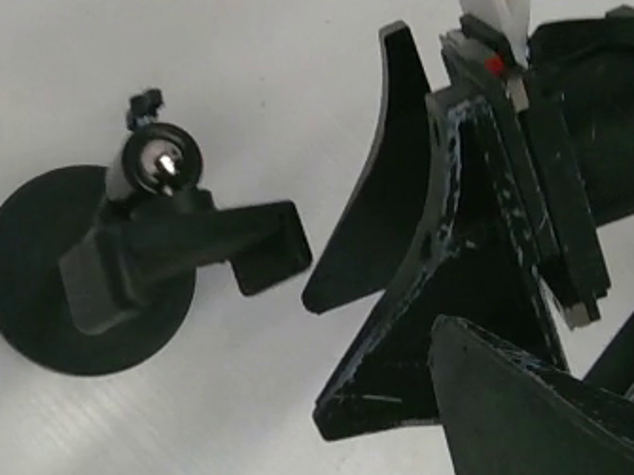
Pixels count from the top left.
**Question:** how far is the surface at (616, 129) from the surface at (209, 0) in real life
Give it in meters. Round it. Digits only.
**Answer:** 0.29

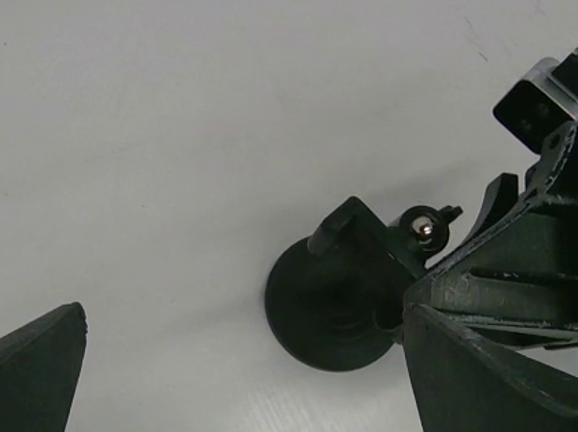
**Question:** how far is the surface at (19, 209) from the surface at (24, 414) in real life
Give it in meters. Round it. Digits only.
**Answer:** 0.36

